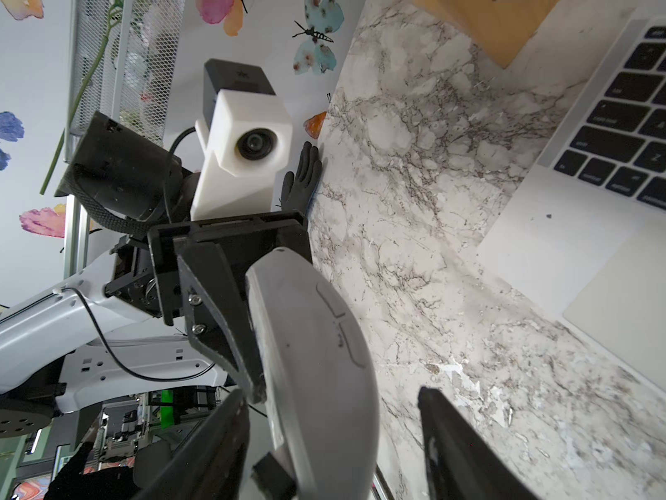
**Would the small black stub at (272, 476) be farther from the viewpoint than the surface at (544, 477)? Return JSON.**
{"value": false}

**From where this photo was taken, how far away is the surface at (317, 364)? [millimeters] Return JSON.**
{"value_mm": 92}

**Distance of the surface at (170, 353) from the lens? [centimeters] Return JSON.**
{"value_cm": 38.9}

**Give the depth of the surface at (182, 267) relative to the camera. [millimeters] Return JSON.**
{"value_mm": 143}

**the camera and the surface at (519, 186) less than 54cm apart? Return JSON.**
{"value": true}

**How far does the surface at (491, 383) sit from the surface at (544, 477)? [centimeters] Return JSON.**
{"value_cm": 6.8}

